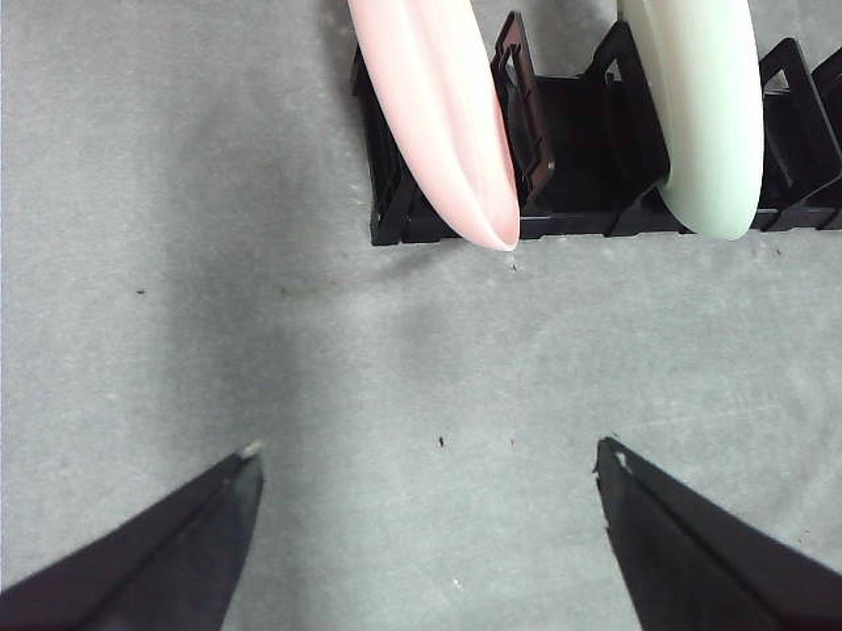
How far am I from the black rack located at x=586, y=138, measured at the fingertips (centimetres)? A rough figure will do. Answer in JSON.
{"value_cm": 34}

